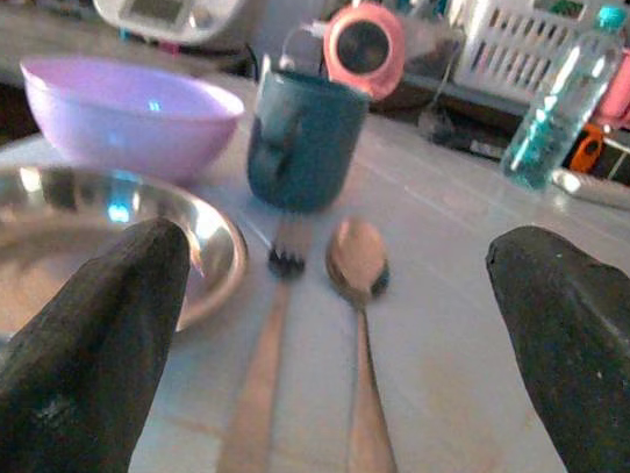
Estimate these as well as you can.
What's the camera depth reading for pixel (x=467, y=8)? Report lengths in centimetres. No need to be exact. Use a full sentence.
From where the picture was taken, pixel (x=467, y=8) is about 74 centimeters away.

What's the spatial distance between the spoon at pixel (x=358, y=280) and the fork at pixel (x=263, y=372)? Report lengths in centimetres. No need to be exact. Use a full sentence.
A string stretched from the spoon at pixel (x=358, y=280) to the fork at pixel (x=263, y=372) would measure 9 centimeters.

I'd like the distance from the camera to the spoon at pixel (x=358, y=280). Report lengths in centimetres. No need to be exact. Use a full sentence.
The scene depth at the spoon at pixel (x=358, y=280) is 26 centimeters.

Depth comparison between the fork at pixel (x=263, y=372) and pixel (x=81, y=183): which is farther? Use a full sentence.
Between the fork at pixel (x=263, y=372) and pixel (x=81, y=183), the more distant from the lens is pixel (x=81, y=183).

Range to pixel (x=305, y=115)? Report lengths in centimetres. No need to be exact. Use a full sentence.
The distance from the camera to pixel (x=305, y=115) is 29 centimeters.

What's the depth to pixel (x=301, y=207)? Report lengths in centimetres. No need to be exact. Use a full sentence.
The camera sees pixel (x=301, y=207) at a depth of 32 centimeters.

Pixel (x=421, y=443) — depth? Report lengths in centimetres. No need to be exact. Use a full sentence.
Pixel (x=421, y=443) sits 18 centimeters from the camera.

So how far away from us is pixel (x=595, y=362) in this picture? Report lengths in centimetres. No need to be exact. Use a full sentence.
The range from the camera to pixel (x=595, y=362) is 7 centimeters.

